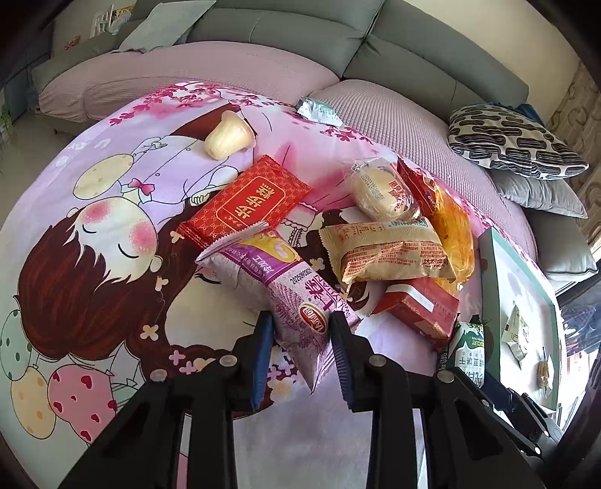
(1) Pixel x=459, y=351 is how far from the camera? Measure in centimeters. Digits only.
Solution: 14.6
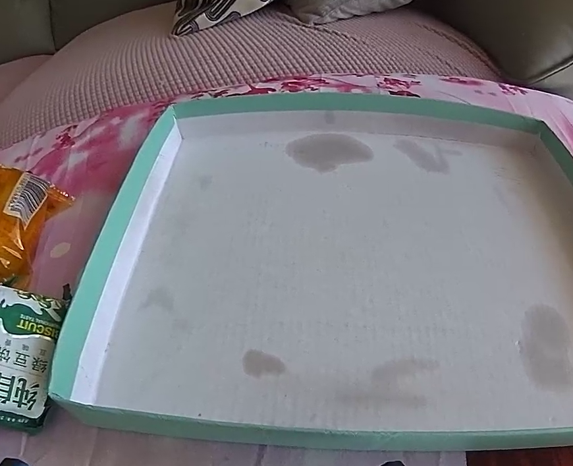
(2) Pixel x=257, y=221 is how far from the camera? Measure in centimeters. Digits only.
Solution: 23.1
